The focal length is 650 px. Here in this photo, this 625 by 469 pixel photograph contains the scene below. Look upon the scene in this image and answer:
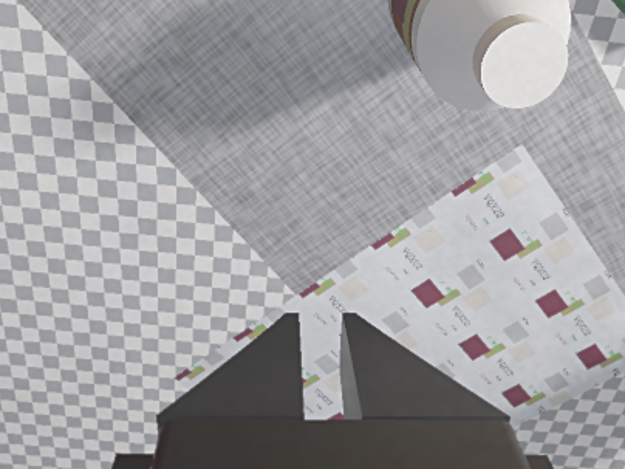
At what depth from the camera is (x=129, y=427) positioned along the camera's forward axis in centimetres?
51.2

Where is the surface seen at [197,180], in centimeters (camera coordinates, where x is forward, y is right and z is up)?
(40.6, -7.3, 3.4)

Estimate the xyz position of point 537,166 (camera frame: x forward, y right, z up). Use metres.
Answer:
(0.407, 0.138, 0.041)

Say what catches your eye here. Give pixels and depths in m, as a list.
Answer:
- bottle [480, 20]: 0.246 m

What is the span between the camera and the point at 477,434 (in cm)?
11.4

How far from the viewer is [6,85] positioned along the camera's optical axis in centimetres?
37.3

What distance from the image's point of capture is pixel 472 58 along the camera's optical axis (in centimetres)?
24.9

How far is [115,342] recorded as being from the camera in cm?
46.9

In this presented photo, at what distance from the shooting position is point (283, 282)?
44.6cm

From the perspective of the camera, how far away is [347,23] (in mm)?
362

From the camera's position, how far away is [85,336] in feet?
1.526

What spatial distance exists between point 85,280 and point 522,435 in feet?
1.187
